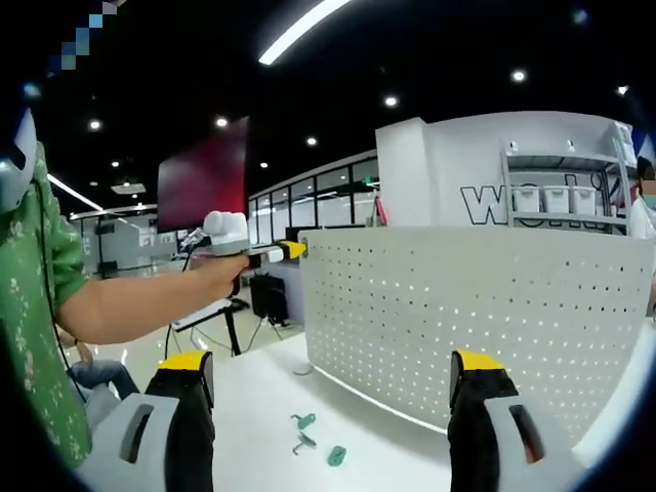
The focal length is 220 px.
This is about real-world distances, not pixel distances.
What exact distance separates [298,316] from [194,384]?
102.62 inches

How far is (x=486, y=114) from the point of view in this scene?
68.53 inches

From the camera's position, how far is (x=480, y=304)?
23.1 cm

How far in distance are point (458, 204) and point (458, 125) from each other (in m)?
1.069

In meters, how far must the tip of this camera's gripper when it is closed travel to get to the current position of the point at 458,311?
0.211

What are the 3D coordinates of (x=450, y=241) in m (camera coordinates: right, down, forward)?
(0.159, -0.017, 0.259)

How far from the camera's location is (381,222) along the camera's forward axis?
9.019 feet

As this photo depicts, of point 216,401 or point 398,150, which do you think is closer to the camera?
point 216,401

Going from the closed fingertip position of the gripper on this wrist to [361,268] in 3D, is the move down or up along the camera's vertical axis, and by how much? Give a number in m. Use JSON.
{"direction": "up", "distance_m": 0.030}

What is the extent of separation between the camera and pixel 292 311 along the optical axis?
2.609 m

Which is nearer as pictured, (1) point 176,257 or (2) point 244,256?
(2) point 244,256

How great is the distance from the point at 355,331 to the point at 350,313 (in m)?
0.039

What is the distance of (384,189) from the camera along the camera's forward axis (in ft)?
8.959

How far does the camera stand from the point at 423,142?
2243 mm

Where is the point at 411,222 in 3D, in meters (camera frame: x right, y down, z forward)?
(0.981, -0.377, 2.512)

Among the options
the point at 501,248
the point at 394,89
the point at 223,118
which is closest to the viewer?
the point at 501,248

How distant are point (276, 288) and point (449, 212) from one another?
2.360 metres

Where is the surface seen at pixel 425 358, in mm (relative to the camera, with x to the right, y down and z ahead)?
(152, 169, 297)

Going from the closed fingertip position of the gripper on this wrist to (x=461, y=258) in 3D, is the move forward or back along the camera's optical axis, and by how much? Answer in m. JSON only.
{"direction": "forward", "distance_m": 0.121}

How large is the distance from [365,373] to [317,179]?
188.21 inches

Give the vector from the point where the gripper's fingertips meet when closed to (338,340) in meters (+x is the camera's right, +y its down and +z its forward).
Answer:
(0.005, 0.136, 0.322)

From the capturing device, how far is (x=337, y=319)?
17.45 inches

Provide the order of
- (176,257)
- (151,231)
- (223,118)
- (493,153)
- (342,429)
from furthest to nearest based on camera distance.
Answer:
(151,231)
(176,257)
(223,118)
(493,153)
(342,429)

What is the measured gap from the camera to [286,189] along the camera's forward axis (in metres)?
5.293

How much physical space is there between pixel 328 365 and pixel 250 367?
0.765 feet

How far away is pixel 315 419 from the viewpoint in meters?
0.343

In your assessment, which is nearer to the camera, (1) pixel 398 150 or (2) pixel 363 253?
(2) pixel 363 253
